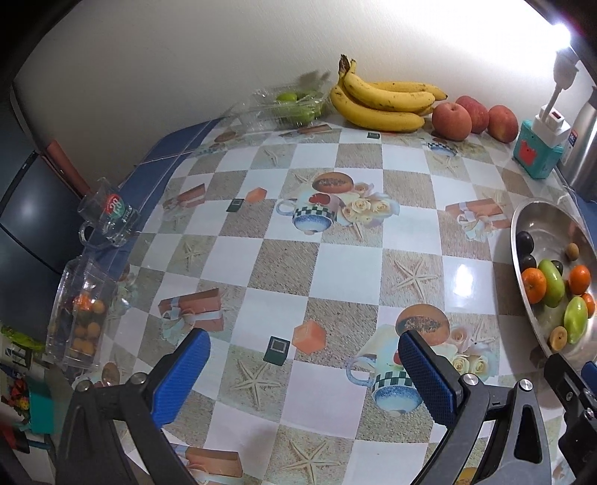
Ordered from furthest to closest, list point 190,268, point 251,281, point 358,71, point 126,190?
point 126,190 → point 358,71 → point 190,268 → point 251,281

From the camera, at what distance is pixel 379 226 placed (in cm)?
23.9

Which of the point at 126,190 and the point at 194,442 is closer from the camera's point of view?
the point at 194,442

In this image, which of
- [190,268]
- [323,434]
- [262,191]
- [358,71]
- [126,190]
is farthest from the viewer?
[126,190]

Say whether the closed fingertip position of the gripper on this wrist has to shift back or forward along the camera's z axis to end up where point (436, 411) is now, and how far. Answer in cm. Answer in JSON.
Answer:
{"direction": "back", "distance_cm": 6.8}

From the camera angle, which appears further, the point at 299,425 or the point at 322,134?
the point at 322,134

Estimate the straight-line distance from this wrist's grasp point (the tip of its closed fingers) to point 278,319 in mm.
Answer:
85

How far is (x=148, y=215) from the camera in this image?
34.5 cm

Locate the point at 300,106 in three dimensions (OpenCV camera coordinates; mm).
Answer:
(-3, -273, 334)

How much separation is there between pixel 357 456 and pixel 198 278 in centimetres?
25.1

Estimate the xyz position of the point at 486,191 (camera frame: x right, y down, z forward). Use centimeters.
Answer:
(25.4, -9.8, 22.9)

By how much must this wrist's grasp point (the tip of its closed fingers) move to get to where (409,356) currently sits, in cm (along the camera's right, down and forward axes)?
(5.1, 0.9, -3.7)

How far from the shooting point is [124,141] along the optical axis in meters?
0.587

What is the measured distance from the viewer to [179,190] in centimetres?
35.1

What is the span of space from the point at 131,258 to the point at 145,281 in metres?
0.075

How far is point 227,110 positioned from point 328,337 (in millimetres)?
585

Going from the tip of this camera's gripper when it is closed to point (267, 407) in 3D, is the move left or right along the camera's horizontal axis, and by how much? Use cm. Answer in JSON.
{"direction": "left", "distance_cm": 3.0}

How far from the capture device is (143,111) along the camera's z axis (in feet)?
1.582

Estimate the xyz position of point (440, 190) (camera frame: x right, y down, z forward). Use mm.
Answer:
(176, -92, 243)

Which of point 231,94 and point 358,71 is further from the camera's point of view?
point 231,94

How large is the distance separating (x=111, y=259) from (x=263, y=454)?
40.6 centimetres

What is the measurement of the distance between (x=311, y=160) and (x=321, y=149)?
0.105 feet

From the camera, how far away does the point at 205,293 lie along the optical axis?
241mm

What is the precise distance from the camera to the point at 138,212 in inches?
14.16

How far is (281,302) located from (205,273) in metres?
0.103

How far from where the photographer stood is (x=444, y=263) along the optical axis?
0.203 m

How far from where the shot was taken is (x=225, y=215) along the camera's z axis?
29.5cm
